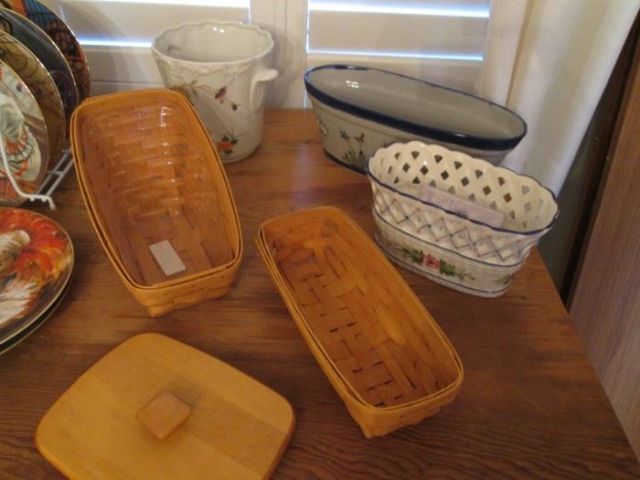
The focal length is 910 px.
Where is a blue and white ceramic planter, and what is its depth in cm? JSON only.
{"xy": [403, 116], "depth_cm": 138.8}
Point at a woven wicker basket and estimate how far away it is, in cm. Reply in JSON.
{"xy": [359, 319], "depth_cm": 116.4}
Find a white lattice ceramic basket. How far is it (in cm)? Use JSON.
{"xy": [450, 229], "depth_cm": 113.2}
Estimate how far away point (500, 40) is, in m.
1.277
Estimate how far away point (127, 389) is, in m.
1.033
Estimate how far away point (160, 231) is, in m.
1.283
